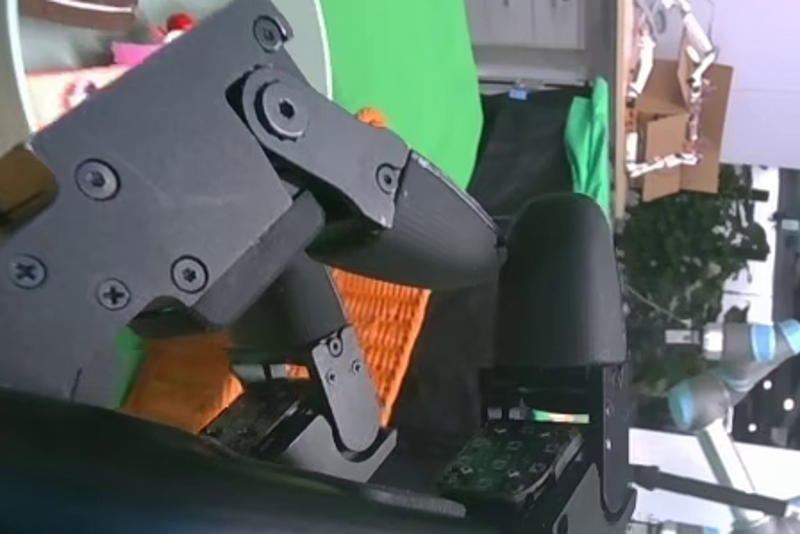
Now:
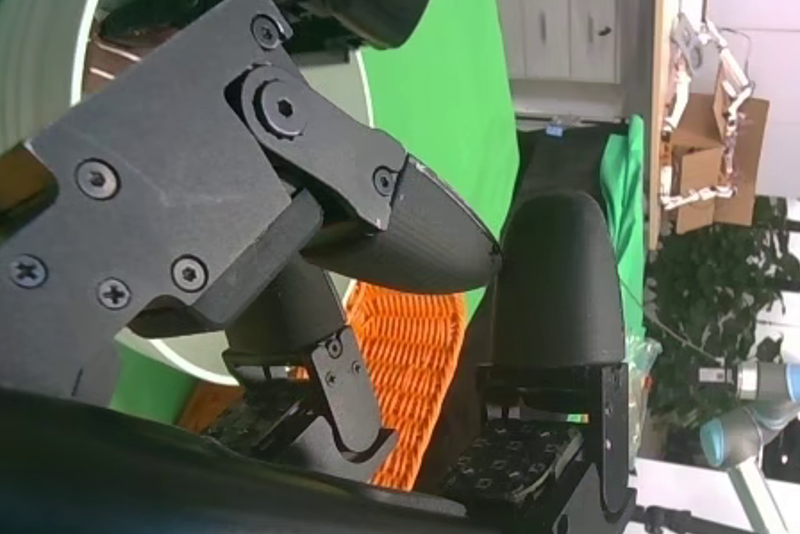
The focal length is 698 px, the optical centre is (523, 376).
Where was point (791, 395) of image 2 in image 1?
[756, 355]
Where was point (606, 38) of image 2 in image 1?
[569, 2]
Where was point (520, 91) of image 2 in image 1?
[483, 56]
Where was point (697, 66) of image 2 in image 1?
[661, 31]
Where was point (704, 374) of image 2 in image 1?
[670, 335]
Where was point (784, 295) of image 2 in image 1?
[750, 264]
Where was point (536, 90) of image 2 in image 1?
[499, 54]
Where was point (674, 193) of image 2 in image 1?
[639, 160]
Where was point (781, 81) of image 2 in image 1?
[745, 46]
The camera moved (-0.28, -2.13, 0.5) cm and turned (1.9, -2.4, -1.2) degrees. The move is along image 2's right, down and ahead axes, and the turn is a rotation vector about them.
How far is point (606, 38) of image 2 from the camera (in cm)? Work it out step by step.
In image 1: (569, 2)
Lens distortion: small
With the camera's turn undone = (569, 2) rotated by (-1.9, 2.4, 1.2) degrees = (605, 31)
Shift in y = 31 - 38 = -7 px, too small to triangulate
Depth ~ 199.6 cm
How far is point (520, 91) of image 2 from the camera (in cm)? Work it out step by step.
In image 1: (483, 56)
Lens distortion: small
With the camera's turn undone = (483, 56) rotated by (-1.9, 2.4, 1.2) degrees = (519, 84)
Shift in y = 84 - 91 = -7 px, too small to triangulate
Depth ~ 217.5 cm
